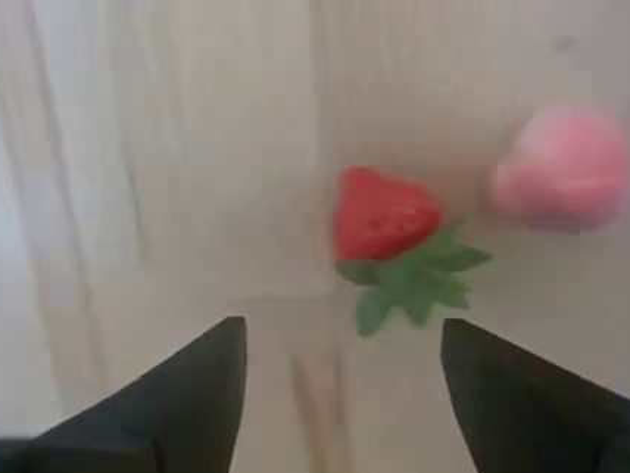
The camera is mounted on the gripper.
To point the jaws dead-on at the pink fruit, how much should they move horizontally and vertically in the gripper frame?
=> 49 mm right; 39 mm up
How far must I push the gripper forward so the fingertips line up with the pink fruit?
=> 13 mm
